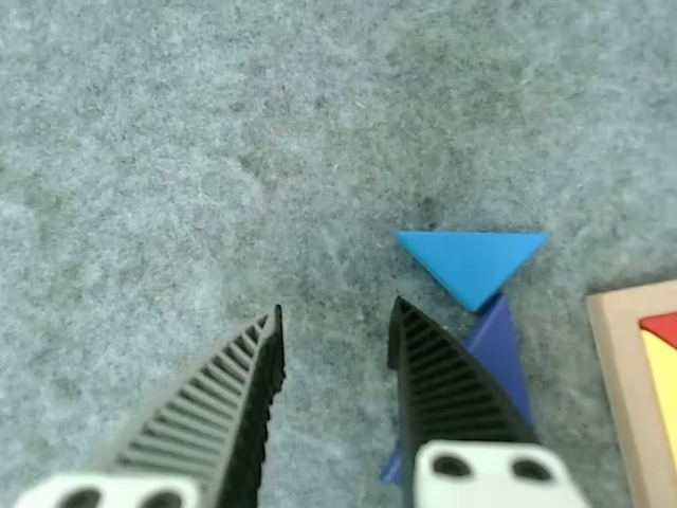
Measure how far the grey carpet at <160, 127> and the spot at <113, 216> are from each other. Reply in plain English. Roughly 3.4 cm.
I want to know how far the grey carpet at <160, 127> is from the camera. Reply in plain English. Estimated at 16.4 cm.
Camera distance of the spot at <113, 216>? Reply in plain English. It's 15.8 cm away.
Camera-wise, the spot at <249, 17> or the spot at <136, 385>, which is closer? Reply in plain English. The spot at <136, 385>, it seems.
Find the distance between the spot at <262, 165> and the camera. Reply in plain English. Depth: 16.2 cm.
